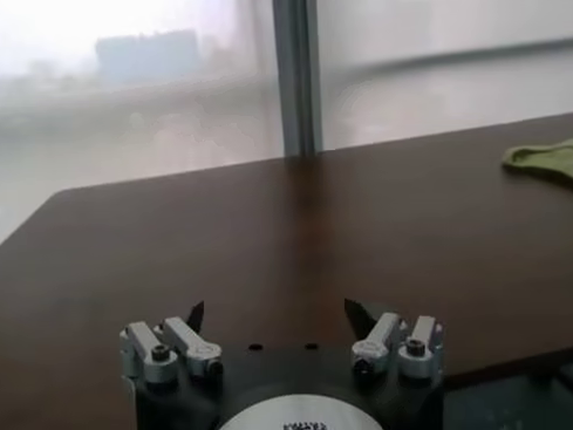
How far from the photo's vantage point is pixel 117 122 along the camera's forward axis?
2.781 ft

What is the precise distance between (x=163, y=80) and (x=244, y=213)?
0.471m

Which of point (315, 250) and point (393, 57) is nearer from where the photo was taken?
point (315, 250)

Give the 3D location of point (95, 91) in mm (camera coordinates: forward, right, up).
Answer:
(813, -417, 268)

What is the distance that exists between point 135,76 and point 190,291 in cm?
63.2

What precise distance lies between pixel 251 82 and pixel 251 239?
53.9 centimetres

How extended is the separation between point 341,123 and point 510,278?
26.68 inches

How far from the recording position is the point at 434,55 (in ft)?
3.147

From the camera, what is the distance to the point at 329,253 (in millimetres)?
425

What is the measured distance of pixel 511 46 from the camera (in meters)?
0.990

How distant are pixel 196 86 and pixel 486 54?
0.720 m

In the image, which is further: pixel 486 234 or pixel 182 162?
pixel 182 162

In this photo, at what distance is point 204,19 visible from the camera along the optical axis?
81.6 cm

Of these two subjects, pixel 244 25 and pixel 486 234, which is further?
pixel 244 25

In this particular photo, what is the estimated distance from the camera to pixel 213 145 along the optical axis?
0.918 metres

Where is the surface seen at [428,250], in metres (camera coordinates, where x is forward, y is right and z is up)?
(0.414, 0.148, -0.037)

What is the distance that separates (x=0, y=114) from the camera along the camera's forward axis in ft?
2.548

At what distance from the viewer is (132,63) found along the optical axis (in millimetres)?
812

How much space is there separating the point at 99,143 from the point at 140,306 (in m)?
0.623

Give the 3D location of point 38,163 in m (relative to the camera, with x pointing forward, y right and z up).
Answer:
(0.831, -0.561, 0.116)

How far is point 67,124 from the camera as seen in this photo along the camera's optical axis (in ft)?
2.693
